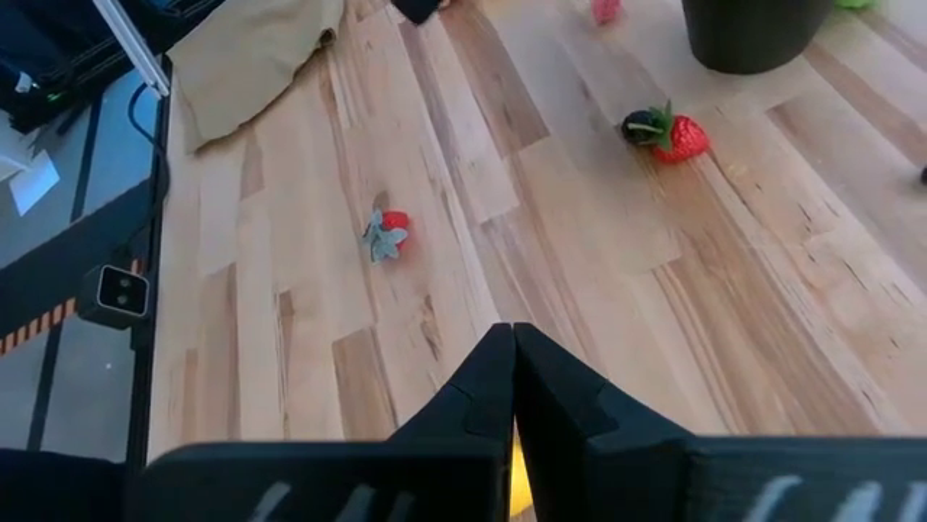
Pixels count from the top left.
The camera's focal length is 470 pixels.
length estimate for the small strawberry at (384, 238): 44 mm.
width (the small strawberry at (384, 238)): 30 mm.
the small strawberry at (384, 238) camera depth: 357 mm.
